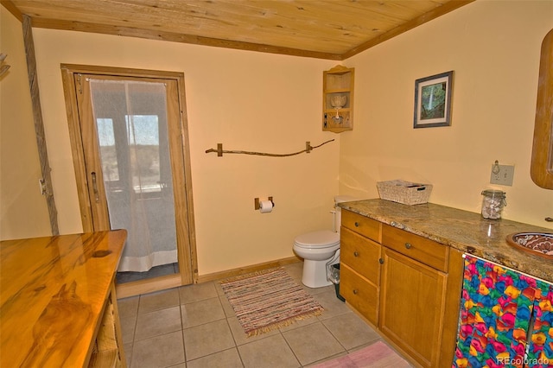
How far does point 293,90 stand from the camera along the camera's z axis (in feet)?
9.74

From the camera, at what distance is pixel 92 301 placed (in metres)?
0.91

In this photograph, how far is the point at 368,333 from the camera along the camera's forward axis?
2074mm

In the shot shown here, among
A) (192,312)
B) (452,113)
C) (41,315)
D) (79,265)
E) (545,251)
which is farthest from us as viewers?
(192,312)

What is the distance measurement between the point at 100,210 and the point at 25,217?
66cm

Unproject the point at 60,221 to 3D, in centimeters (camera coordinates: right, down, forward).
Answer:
(-184, 32, 235)

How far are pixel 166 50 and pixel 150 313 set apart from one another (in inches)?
90.9

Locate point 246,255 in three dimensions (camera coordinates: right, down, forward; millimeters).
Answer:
(-327, 782, 3016)

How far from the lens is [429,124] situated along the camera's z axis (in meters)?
2.18

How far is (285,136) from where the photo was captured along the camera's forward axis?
3.00 metres

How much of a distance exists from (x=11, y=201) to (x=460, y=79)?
9.93ft

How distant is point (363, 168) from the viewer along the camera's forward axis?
2920 millimetres

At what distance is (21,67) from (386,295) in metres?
3.04

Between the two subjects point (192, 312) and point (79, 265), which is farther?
point (192, 312)

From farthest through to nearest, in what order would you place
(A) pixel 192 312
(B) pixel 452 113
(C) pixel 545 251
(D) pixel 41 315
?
(A) pixel 192 312 → (B) pixel 452 113 → (C) pixel 545 251 → (D) pixel 41 315

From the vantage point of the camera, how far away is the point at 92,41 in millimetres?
2244

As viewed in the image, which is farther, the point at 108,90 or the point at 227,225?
the point at 227,225

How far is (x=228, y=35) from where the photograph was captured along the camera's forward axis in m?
2.52

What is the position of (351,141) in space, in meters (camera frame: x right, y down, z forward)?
(0.83, -0.48, 3.07)

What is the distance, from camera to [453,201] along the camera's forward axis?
2.06 m

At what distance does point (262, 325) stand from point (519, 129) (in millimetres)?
2210

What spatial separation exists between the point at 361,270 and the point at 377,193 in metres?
0.92

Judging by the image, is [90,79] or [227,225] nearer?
[90,79]
